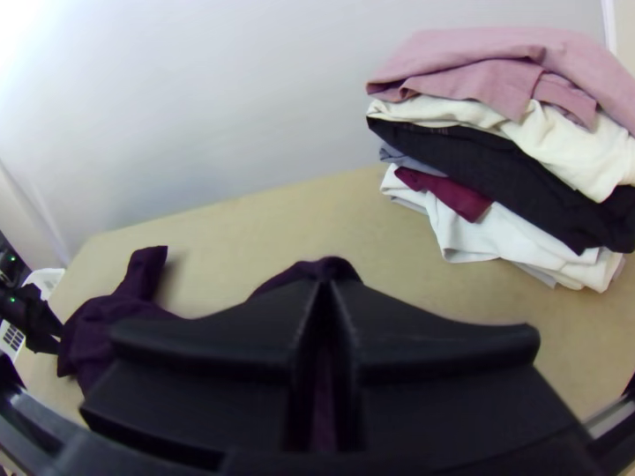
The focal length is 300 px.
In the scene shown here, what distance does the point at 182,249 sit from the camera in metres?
0.525

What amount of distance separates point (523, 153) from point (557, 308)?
15.1cm

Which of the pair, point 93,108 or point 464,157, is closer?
point 464,157

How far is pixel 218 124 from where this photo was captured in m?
0.574

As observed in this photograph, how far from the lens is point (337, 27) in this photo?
0.425 metres

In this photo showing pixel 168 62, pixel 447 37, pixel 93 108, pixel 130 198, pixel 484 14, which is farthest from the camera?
pixel 130 198

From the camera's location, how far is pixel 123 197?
2.417 ft

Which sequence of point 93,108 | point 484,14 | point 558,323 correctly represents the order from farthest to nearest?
point 93,108
point 484,14
point 558,323

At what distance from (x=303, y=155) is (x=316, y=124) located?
2.89 inches

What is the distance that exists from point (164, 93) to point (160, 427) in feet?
2.197

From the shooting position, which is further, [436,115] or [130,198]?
[130,198]

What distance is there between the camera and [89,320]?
363 mm

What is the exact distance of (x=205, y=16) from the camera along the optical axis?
0.416 meters

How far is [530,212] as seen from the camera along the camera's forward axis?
0.717 ft

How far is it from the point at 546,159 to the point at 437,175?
15.4 cm

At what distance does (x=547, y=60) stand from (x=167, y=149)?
71.5cm

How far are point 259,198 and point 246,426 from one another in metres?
0.544

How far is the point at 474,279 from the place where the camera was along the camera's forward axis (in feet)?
0.929

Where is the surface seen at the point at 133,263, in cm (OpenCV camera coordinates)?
(-31.6, 5.2, 45.3)

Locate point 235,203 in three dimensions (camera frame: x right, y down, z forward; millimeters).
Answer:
(-161, -67, 582)

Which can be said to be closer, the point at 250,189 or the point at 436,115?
the point at 436,115

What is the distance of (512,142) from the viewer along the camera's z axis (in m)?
0.214

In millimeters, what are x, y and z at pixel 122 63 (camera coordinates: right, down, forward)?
(-435, -364, 476)
